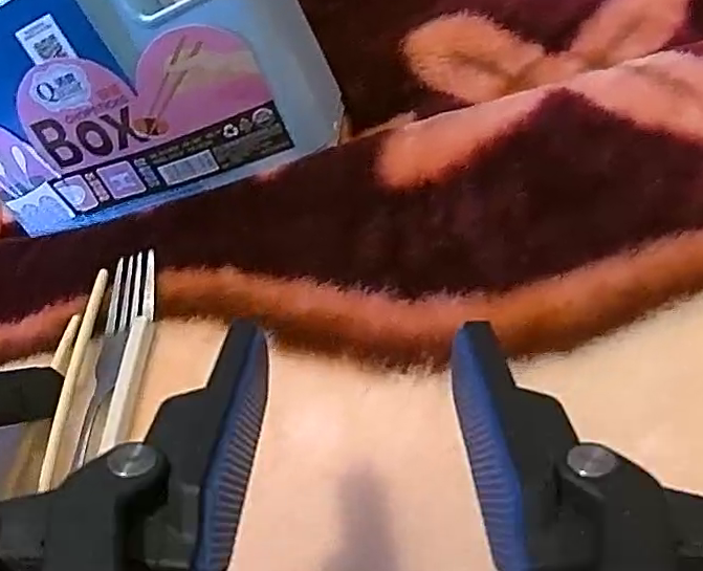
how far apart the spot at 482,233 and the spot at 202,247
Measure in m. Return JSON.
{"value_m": 0.110}

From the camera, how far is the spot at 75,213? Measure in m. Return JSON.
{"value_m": 0.295}

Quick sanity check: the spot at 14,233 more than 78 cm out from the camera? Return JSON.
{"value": false}

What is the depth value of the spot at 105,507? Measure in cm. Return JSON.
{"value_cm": 7.4}

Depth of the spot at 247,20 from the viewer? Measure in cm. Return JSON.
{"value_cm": 22.7}

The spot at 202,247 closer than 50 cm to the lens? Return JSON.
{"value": true}

